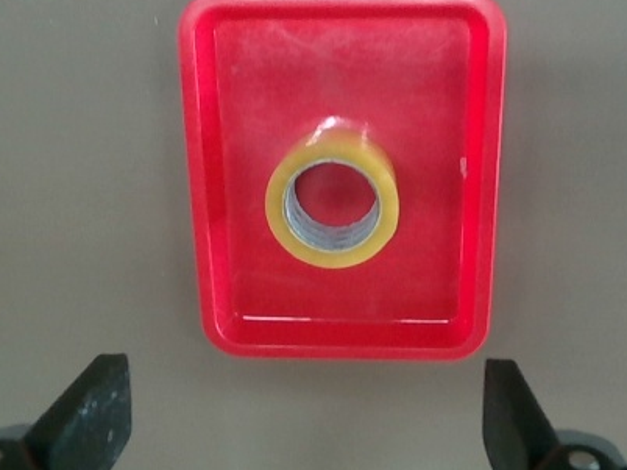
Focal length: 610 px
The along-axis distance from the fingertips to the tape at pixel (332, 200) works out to 39.2cm.
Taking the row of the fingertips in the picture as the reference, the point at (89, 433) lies below it.
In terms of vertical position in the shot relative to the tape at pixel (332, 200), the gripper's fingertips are further down.
